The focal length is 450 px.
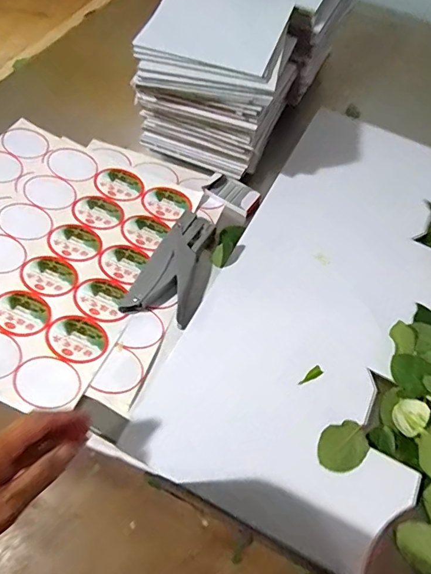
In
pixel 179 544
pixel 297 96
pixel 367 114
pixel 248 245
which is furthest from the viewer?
pixel 179 544

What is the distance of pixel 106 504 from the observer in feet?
3.63

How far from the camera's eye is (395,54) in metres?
0.75

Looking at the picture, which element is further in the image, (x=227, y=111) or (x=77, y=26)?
(x=77, y=26)

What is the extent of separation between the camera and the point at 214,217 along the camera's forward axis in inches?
23.85

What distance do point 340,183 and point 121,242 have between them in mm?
319

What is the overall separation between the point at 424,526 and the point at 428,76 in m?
0.70

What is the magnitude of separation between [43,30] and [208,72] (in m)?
0.53

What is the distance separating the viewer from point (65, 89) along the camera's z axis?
659 mm

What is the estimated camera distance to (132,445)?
0.45 m

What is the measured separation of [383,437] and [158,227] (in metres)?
0.36

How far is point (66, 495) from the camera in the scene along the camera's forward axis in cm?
110.5

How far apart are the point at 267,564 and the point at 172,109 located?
1.00m

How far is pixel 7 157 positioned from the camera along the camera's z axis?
628 mm

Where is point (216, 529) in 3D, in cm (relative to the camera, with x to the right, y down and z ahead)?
(0.4, 55.3, 106.9)

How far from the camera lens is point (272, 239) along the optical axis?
581 millimetres

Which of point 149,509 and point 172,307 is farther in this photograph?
point 149,509

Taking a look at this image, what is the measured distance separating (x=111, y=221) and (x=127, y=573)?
0.86m

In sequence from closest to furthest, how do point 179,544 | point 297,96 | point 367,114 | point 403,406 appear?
1. point 403,406
2. point 297,96
3. point 367,114
4. point 179,544

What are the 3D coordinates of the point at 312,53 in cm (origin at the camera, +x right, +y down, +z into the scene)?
(13.9, -33.7, 61.2)

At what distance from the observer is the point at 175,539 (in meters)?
1.06

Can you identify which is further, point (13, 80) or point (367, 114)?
point (367, 114)

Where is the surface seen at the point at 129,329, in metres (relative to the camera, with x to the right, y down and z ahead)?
(-0.097, 0.047, 0.518)
